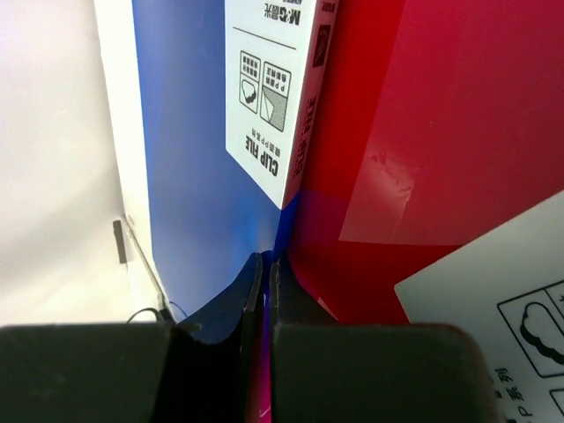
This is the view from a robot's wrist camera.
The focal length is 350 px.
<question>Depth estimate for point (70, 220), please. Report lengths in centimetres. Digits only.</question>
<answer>52.9</answer>
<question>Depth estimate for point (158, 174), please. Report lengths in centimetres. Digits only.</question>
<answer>25.6</answer>
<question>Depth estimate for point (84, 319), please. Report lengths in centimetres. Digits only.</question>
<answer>65.2</answer>
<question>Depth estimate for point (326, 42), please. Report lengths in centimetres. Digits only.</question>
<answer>9.9</answer>
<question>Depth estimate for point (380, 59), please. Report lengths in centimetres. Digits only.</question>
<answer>8.9</answer>
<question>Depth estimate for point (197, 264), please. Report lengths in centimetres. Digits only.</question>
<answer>23.1</answer>
